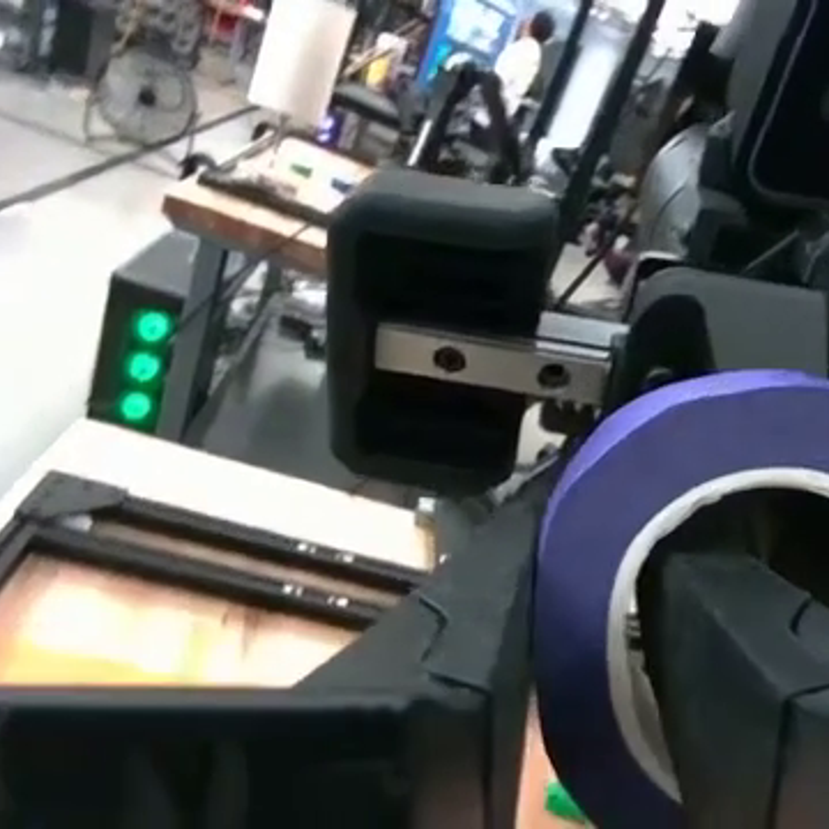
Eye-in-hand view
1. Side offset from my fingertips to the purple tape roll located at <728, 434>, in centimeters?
right: 1.5 cm
